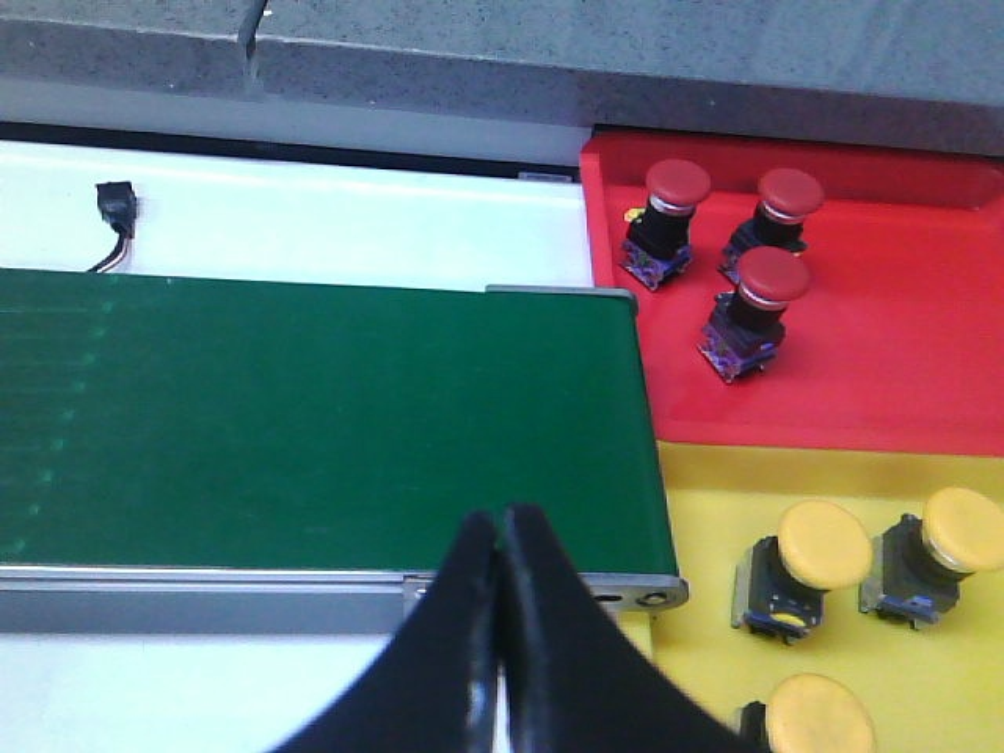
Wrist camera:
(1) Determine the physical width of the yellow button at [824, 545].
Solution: approx. 4 centimeters
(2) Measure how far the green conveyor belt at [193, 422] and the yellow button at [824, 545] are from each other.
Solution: approx. 26 centimeters
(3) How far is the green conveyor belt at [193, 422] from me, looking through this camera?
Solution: approx. 33 centimeters
